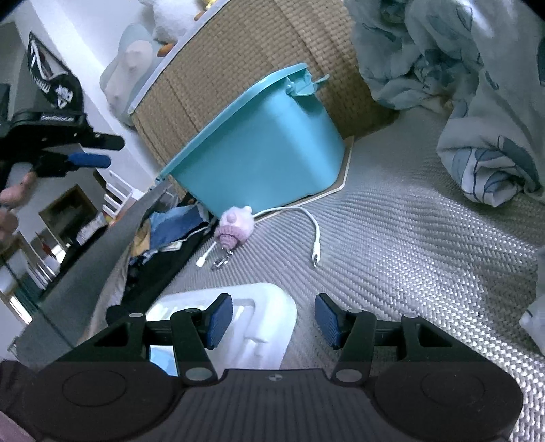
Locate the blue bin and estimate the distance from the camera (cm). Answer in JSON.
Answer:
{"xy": [259, 153], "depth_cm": 30.1}

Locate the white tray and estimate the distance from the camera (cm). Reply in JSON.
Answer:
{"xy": [269, 306], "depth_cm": 16.9}

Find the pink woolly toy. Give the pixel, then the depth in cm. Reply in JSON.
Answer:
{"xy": [235, 228], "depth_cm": 33.3}

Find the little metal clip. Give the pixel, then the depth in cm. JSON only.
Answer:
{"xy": [221, 260], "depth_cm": 34.7}

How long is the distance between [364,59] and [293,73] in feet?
0.437

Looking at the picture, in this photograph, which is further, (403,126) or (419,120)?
(403,126)

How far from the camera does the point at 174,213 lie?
0.557 metres

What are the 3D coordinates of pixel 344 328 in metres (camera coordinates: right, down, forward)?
(0.028, 0.035, 0.095)

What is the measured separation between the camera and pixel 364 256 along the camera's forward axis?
0.579 feet

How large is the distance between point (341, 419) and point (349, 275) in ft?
0.455

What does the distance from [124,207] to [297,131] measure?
70.0 centimetres

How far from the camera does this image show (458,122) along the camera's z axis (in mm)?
146

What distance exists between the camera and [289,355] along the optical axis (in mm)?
149

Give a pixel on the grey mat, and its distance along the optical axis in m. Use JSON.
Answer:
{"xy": [409, 238], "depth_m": 0.158}

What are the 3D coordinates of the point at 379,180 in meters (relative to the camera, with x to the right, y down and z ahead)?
(0.111, -0.064, 0.245)

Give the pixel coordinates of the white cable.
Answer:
(316, 247)

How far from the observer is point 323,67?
0.399 meters

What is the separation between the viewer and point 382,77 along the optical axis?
279mm

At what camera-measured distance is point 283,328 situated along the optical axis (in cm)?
15.8

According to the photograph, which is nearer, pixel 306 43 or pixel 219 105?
pixel 306 43

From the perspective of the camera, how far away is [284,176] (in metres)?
0.316

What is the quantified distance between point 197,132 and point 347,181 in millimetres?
456

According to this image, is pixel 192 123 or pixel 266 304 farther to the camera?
pixel 192 123
